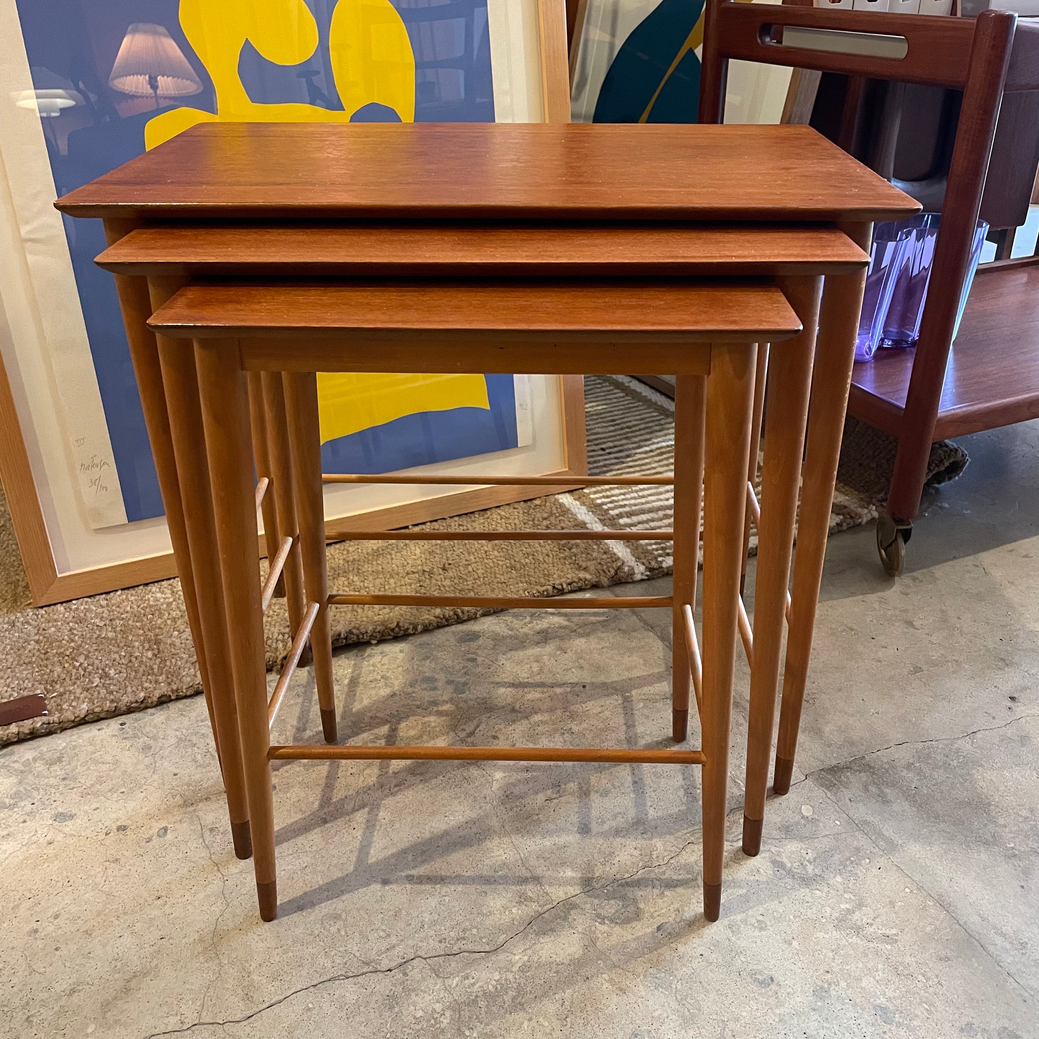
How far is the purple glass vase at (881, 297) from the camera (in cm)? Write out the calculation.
Endpoints: (892, 221), (870, 360)
Physical size ≈ 23.8 cm
Apparent size = √((892 - 870)² + (360 - 221)²) = 141 px
Focal length ≈ 970 px
Depth = focal length × physical size / apparent size = 970 × 23.8 / 141 = 163.7 cm
